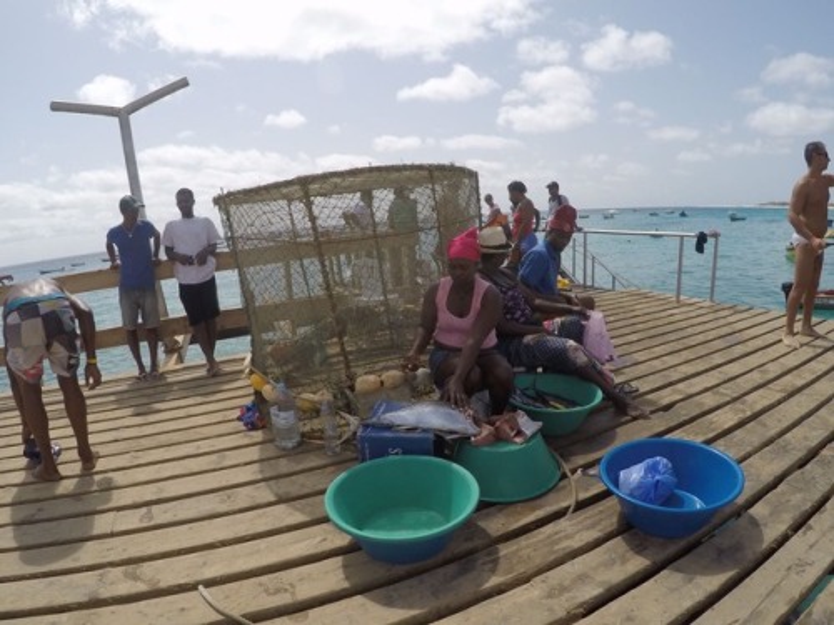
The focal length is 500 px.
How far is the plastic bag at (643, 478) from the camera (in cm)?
259.0
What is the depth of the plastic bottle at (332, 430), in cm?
351.8
